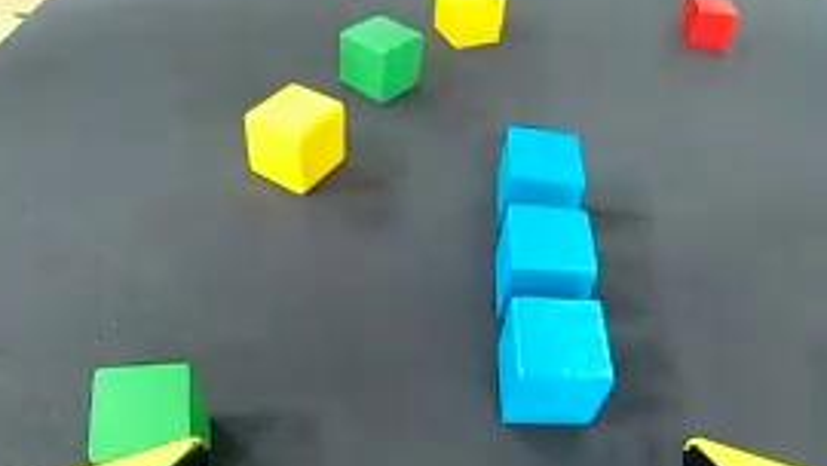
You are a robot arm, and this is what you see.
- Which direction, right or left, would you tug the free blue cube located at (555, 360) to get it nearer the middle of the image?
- left
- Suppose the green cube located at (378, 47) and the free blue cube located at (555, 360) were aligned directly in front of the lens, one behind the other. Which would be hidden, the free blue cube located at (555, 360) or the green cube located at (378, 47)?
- the green cube
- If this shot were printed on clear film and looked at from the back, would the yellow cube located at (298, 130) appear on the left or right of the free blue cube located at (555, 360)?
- right
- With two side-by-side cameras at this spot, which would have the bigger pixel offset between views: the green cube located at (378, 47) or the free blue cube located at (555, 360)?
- the free blue cube
